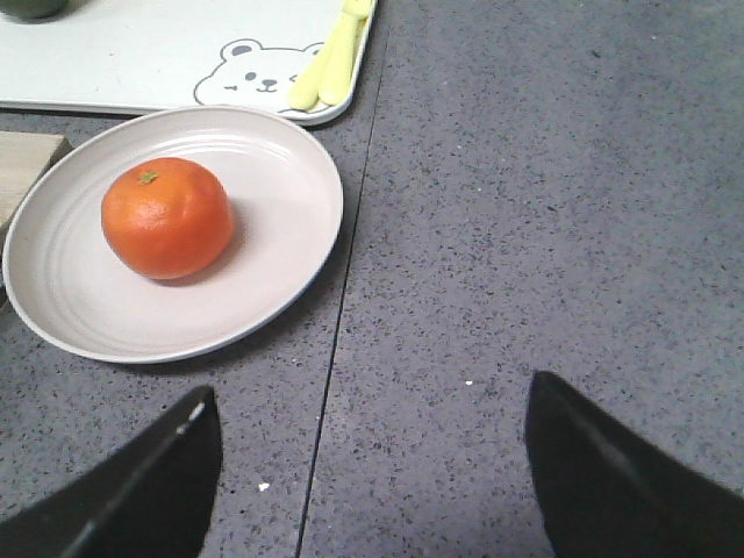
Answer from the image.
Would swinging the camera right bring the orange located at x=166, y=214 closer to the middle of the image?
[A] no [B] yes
[A] no
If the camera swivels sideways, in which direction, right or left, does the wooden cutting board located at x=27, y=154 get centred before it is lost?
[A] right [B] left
[B] left
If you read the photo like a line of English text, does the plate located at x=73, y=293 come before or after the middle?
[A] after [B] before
[B] before
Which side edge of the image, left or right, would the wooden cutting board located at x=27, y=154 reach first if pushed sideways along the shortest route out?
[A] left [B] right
[A] left
